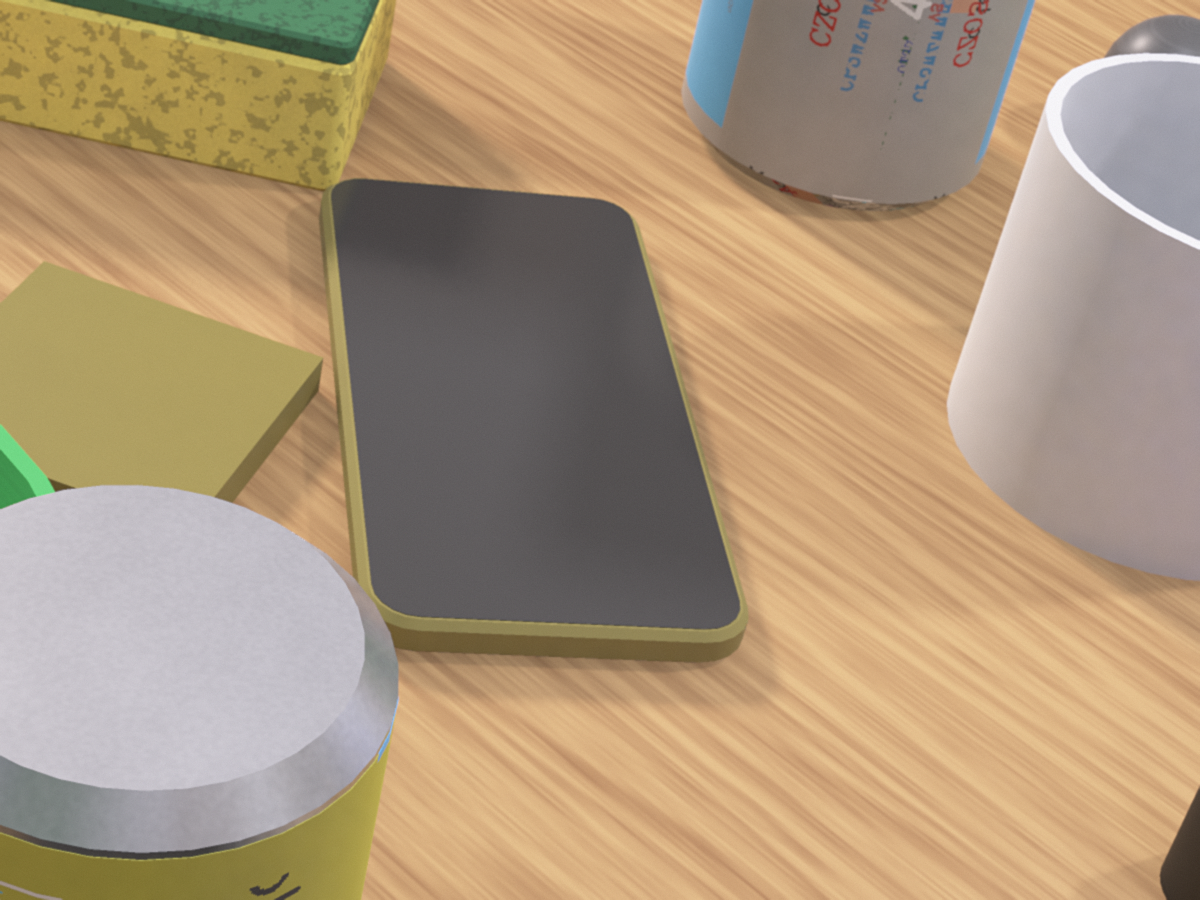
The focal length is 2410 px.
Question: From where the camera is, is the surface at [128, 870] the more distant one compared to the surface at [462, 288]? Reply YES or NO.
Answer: NO

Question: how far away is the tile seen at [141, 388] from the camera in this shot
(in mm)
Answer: 478 millimeters

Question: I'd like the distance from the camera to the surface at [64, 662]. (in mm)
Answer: 234 millimeters

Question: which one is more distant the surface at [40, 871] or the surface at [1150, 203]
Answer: the surface at [1150, 203]

